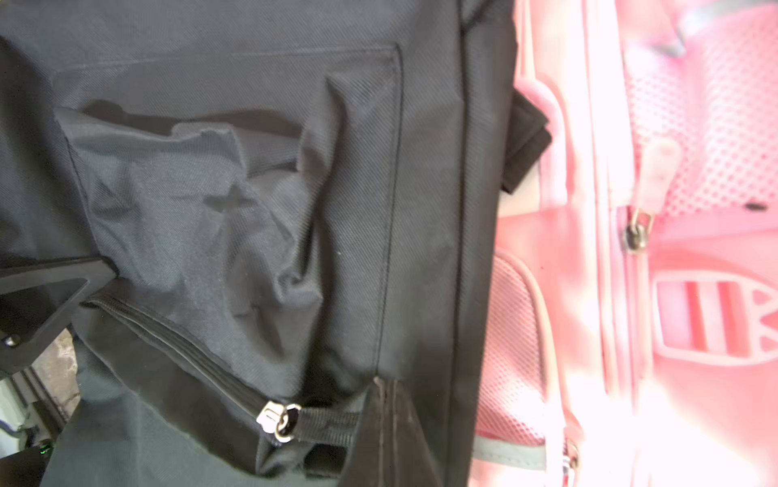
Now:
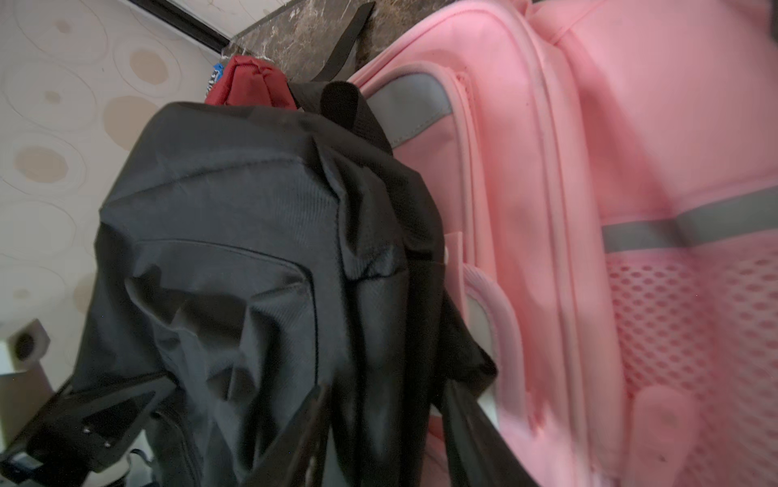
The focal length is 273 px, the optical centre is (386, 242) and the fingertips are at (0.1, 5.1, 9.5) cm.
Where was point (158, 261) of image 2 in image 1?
[110, 93]
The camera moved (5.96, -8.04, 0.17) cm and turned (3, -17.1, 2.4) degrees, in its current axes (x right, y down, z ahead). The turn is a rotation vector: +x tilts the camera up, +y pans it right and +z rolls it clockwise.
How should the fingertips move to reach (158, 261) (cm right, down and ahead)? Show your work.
In image 1: (110, 93)
Lens distortion: small
Corrected for the turn = (110, 93) rotated by (-3, 17.1, -2.4) degrees = (239, 146)
Disparity in y = 146 - 261 = -115 px
Pixels from centre = 146 - 242 = -96 px
Depth = (focal length * move down - pixels from centre * move ahead) / disparity = (273 * (-8.04) - (-96) * 0.17) / (-115) = (-2194.92 - (-16.32)) / (-115) = -2178.6 / (-115) = 18.9 cm
Right of the camera = (x - centre x) * depth / focal length = (158 - 386) * 18.9 / 273 = -15.8 cm
Down from the camera = (y - centre y) * depth / focal length = (261 - 242) * 18.9 / 273 = 1.3 cm
From the fingertips = (right, down, depth) - fingertips = (-15.8, 1.3, 18.9) - (0.1, 5.1, 9.5) = (-15.9, -3.8, 9.4) cm
Would closing now pinch that exact spot? no
